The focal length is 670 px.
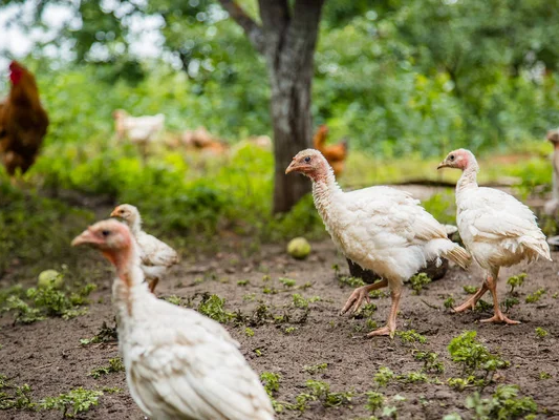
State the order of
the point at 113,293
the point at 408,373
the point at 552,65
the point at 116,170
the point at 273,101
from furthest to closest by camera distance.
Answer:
the point at 552,65
the point at 116,170
the point at 273,101
the point at 408,373
the point at 113,293

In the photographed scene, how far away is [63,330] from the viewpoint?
5.59 metres

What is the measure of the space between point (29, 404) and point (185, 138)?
420 inches

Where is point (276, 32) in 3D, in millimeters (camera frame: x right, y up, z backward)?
(-39, 2250, -8510)

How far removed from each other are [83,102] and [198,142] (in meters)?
4.19

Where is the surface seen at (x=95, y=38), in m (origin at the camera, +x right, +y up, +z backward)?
(-3.25, 3.04, -11.96)

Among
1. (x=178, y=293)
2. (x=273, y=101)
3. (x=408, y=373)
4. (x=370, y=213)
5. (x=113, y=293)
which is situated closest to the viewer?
(x=113, y=293)

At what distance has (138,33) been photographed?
49.2 ft

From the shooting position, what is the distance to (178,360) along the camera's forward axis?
3.06 meters

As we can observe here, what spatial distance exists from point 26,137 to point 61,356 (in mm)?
5727

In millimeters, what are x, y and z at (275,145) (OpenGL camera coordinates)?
(-55, 846, -8815)

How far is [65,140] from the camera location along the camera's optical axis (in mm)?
13108

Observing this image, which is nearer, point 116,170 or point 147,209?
point 147,209

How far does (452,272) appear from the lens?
6.68 m

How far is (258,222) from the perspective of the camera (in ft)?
29.2

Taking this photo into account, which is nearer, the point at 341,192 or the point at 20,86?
the point at 341,192

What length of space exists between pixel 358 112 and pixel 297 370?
468 inches

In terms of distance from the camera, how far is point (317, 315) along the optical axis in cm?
551

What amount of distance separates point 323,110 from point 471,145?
367 cm

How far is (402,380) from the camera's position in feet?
13.4

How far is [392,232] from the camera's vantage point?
5021mm

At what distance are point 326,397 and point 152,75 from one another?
15761 mm

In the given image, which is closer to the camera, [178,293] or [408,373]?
[408,373]
